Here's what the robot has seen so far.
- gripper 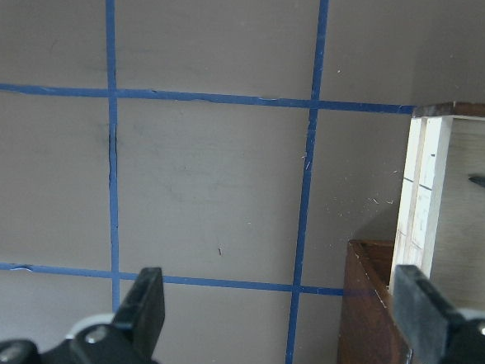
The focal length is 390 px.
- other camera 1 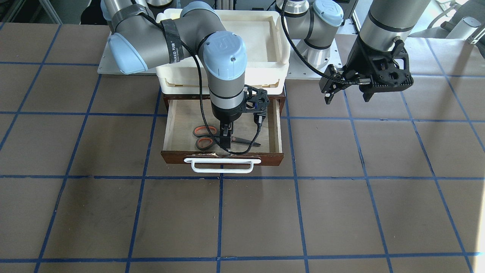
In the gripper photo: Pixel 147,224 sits 49cm from the camera.
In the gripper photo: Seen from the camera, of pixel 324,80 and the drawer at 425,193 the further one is pixel 324,80.
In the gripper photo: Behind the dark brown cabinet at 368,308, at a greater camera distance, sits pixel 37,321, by 15cm.
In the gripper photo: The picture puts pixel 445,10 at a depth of 42cm.
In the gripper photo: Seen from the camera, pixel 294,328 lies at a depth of 51cm.
